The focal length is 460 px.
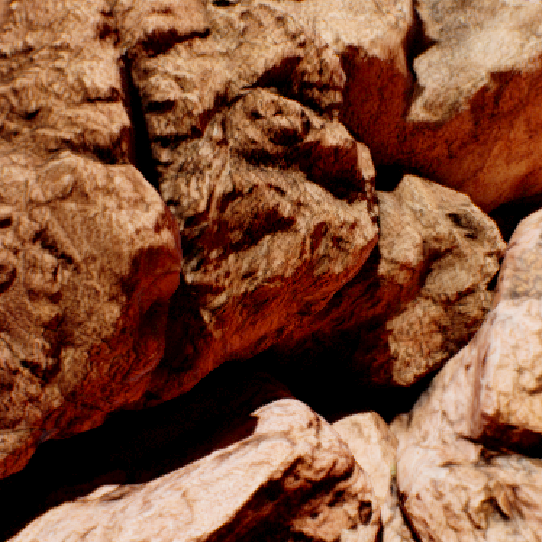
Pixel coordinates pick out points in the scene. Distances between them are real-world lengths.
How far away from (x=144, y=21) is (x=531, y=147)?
33.8 ft

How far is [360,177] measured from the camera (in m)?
10.2

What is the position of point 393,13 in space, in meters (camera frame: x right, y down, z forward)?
(2.93, -6.12, 11.08)

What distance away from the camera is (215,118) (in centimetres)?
874

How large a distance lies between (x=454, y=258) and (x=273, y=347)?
17.7ft

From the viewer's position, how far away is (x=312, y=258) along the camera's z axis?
377 inches

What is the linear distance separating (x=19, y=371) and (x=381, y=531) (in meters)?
9.09

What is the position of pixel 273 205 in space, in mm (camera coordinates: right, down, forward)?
(55, -1283, 9114)

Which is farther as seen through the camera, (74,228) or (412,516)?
(412,516)

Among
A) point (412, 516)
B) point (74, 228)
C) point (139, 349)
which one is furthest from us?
point (412, 516)

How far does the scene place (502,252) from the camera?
12.1 m

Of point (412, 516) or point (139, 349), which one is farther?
point (412, 516)

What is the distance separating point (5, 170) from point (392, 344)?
9.85 m

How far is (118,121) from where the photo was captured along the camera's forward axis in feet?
24.9

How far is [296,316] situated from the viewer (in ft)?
36.5

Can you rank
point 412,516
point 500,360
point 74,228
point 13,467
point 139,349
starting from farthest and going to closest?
point 412,516 → point 500,360 → point 13,467 → point 139,349 → point 74,228

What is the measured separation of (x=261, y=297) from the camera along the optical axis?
31.6 feet

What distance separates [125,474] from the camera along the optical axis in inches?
393

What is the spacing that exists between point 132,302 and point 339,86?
20.6ft

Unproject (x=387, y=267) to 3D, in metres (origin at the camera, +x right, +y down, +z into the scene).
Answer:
(3.00, -0.08, 11.76)

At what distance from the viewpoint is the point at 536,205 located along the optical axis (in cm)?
1378

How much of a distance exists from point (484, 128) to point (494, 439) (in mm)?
7825

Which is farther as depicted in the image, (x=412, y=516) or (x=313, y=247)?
(x=412, y=516)
